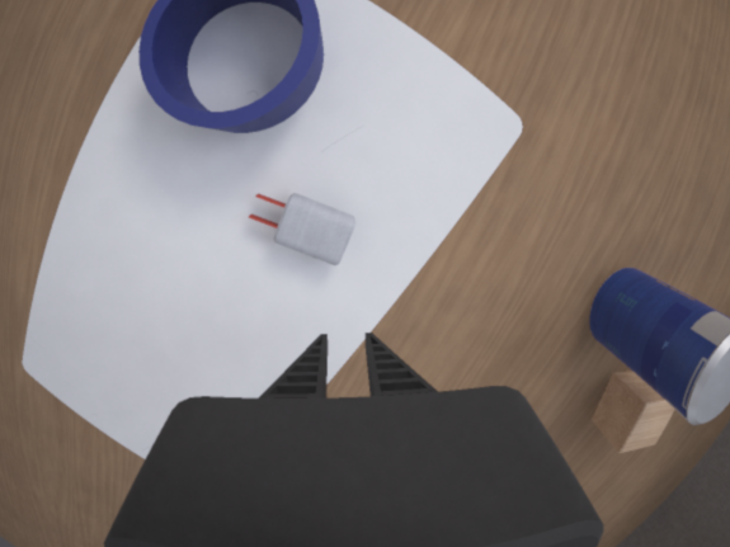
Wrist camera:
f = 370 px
<question>Work out how the tool tip must move in its own frame to touch the can.
[A] 19 cm to the right, 0 cm down, 3 cm back [B] 19 cm to the left, 0 cm down, 3 cm back</question>
<answer>A</answer>
<question>For the fingertips to meet the roll of tape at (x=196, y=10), what sideways, vertical and forward/back shift is required?
[A] 8 cm to the left, 17 cm up, 4 cm forward [B] 8 cm to the right, 17 cm up, 4 cm forward [C] 8 cm to the left, 17 cm down, 4 cm forward [D] 8 cm to the right, 17 cm down, 4 cm forward</question>
<answer>A</answer>
<question>For alignment with the cube, would you move the gripper left or right?
[A] right [B] left</question>
<answer>A</answer>
<question>Which side of the fingers is the charger on, and how far over? No need to be exact.</question>
<answer>2 cm to the left.</answer>
<question>In this wrist-cam shot, is the point at (x=85, y=152) on the left or the right side of the fingers?
[A] left [B] right</question>
<answer>A</answer>
<question>Distance from the end of the fingers to the point at (x=79, y=295), please.
[A] 12 cm [B] 21 cm [C] 4 cm [D] 7 cm</question>
<answer>B</answer>
<question>If you want to line up with the point at (x=578, y=126), is it a left or a right move?
[A] left [B] right</question>
<answer>B</answer>
<question>vertical gripper-frame offset to the charger?
[A] 5 cm up [B] 5 cm down</question>
<answer>A</answer>
